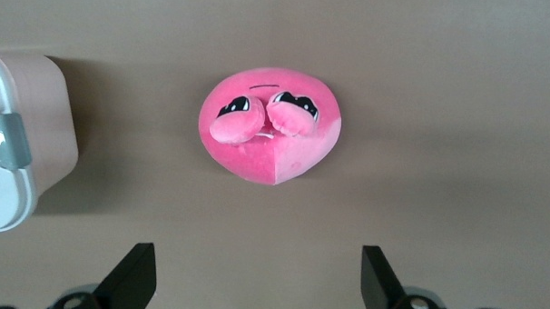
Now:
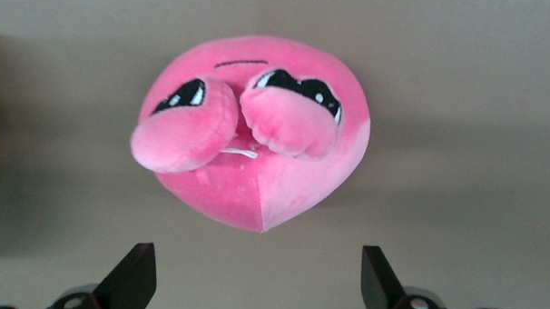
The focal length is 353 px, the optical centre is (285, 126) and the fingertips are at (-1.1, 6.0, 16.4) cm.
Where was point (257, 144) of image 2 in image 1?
[274, 131]
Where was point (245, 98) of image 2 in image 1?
[269, 107]
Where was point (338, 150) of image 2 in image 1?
[318, 135]
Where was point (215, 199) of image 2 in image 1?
[248, 163]
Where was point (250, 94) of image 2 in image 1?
[272, 105]
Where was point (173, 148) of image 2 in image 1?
[236, 130]
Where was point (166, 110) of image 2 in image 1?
[230, 112]
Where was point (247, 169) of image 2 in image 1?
[268, 144]
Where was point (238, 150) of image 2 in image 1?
[264, 133]
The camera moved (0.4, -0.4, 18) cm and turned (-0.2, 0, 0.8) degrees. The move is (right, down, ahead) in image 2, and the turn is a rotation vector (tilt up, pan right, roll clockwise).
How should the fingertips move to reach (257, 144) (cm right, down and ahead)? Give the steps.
Same point in image 1: (274, 131)
Lens distortion: small
Corrected for the turn = (274, 131) rotated by (0.2, 0, -0.8) degrees = (274, 130)
Shift in x = 274 - 257 = 17 px
Pixels from centre = 274 - 285 = -11 px
Depth = (focal length * move right - pixels from centre * move ahead) / shift = (353 * 0.4 - (-11) * 18) / 17 = (141.2 - (-198)) / 17 = 339.2 / 17 = 20.0 cm
Right of the camera = (x - centre x) * depth / focal length = (257 - 285) * 20.0 / 353 = -1.6 cm
Down from the camera = (y - centre y) * depth / focal length = (144 - 126) * 20.0 / 353 = 1.0 cm
Offset = (right, down, depth) - fingertips = (-1.6, 1.0, 20.0) - (-1.1, 6.0, 16.4) = (-0.5, -5.0, 3.6) cm
Between the fingers? no
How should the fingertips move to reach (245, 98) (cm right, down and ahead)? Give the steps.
Same point in image 1: (269, 107)
Lens distortion: small
Corrected for the turn = (269, 107) rotated by (0.2, 0, -0.8) degrees = (269, 106)
Shift in x = 269 - 245 = 24 px
Pixels from centre = 269 - 285 = -16 px
Depth = (focal length * move right - pixels from centre * move ahead) / shift = (353 * 0.4 - (-16) * 18) / 24 = (141.2 - (-288)) / 24 = 429.2 / 24 = 17.9 cm
Right of the camera = (x - centre x) * depth / focal length = (245 - 285) * 17.9 / 353 = -2.0 cm
Down from the camera = (y - centre y) * depth / focal length = (98 - 126) * 17.9 / 353 = -1.4 cm
Offset = (right, down, depth) - fingertips = (-2.0, -1.4, 17.9) - (-1.1, 6.0, 16.4) = (-0.9, -7.4, 1.5) cm
Between the fingers? no
